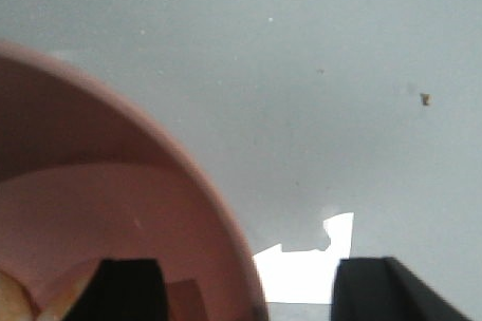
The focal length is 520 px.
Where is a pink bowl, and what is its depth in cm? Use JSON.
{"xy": [36, 175], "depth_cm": 15.1}
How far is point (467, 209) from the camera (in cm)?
17.2
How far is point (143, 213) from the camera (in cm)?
15.1
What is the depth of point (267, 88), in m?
0.160
